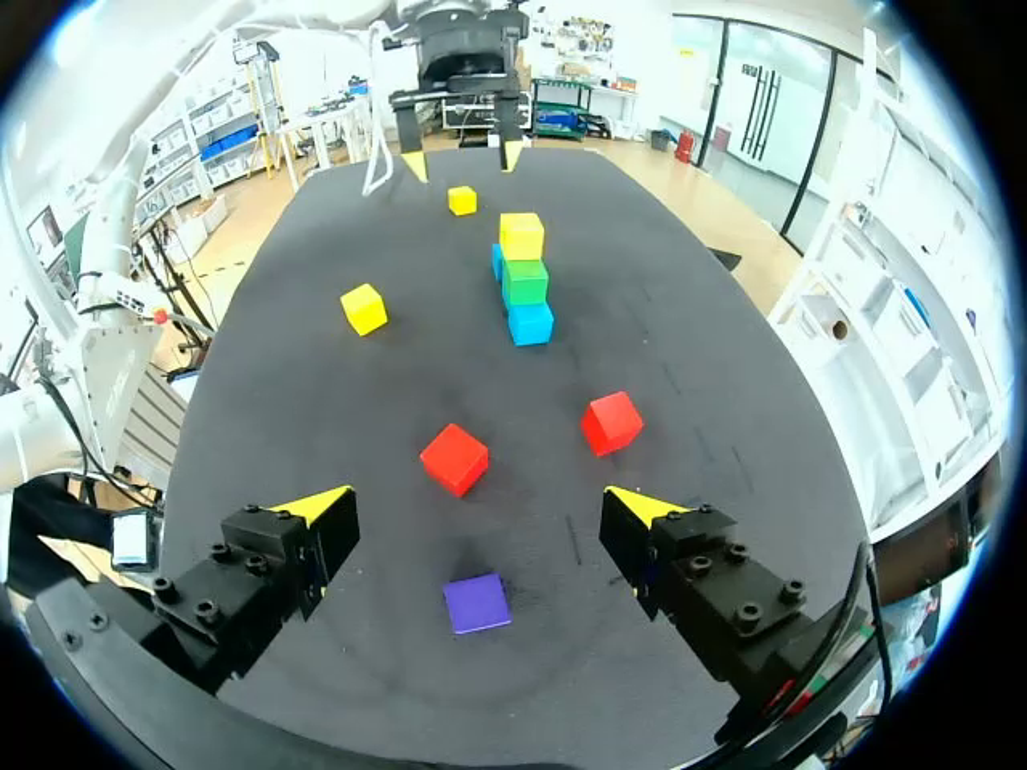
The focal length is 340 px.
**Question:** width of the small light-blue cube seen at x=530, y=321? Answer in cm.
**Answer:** 3.6 centimeters.

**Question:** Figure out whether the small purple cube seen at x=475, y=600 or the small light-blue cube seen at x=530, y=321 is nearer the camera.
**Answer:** The small purple cube.

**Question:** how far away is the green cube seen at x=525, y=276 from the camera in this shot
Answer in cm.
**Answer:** 25.7 centimeters.

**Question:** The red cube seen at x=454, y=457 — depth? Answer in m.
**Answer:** 0.198 meters.

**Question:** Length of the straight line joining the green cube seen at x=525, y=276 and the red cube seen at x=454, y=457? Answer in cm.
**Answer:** 14.7 centimeters.

